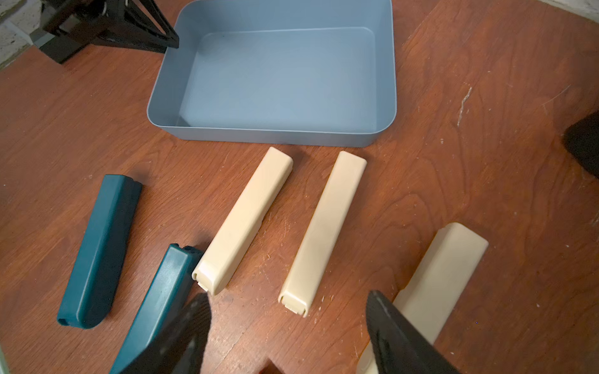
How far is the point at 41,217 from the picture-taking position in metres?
0.260

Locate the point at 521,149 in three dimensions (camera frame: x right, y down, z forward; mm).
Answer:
(230, -36, 229)

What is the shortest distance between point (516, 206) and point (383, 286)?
5.92 inches

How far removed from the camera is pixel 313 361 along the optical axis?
19.3 centimetres

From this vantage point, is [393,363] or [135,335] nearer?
[393,363]

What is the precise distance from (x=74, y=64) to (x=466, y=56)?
0.578 metres

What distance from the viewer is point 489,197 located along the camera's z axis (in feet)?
0.719

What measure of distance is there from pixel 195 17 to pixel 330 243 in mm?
331

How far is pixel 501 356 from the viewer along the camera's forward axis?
0.604 ft

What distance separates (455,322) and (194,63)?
16.30 inches

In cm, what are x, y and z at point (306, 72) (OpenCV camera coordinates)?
(0.9, -13.8, 27.6)

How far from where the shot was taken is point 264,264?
220mm

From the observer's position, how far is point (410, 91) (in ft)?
0.850

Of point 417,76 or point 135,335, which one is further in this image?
point 417,76

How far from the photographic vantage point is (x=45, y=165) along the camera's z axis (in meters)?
0.283

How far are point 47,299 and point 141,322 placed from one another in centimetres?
15.3

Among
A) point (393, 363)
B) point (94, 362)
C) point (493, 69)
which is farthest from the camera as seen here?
point (493, 69)

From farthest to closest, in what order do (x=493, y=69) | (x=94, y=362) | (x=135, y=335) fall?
(x=493, y=69)
(x=94, y=362)
(x=135, y=335)

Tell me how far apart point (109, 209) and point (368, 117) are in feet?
0.980

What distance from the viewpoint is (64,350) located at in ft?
0.701

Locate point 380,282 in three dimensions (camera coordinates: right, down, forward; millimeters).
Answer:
(77, 85, 206)

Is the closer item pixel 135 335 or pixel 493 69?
pixel 135 335

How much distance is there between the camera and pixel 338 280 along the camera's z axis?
210 millimetres
